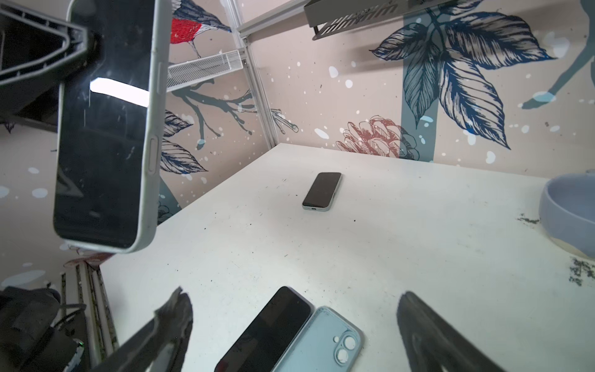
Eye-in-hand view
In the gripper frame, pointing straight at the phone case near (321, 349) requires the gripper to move down.
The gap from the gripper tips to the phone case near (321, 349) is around 25.3 cm.
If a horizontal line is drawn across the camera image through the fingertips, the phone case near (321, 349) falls below it.
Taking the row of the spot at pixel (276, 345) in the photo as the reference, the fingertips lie above it.
